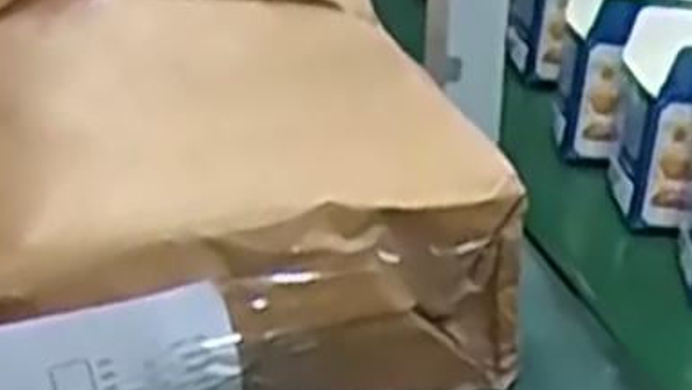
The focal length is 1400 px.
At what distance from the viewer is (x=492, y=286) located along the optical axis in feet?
2.180

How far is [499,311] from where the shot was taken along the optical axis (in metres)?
0.676

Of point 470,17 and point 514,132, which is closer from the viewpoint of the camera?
point 470,17

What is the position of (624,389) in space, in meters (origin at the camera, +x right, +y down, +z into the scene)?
(0.142, 0.099, 0.708)

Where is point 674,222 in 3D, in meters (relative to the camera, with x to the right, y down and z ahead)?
(0.201, 0.017, 0.845)

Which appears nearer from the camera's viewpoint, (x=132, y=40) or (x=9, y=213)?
(x=9, y=213)

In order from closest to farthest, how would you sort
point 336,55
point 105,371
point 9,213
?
point 105,371
point 9,213
point 336,55

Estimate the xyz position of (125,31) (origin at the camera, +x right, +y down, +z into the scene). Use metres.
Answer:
(-0.133, -0.099, 0.853)

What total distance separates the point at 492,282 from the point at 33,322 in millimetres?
211

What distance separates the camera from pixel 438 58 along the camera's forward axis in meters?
0.853

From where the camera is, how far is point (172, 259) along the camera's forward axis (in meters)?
0.625

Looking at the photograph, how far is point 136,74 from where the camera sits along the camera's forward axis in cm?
79.9

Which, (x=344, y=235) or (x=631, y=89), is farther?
(x=631, y=89)

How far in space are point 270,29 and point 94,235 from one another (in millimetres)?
256

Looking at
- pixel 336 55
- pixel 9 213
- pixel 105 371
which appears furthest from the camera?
pixel 336 55

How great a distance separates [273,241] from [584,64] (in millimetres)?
359

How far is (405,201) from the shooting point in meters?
0.638

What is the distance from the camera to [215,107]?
2.480 feet

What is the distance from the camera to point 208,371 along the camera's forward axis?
643mm

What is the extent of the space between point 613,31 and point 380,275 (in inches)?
13.01

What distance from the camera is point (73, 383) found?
2.050 ft

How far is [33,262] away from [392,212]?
0.529 feet

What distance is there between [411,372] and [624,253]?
249 mm
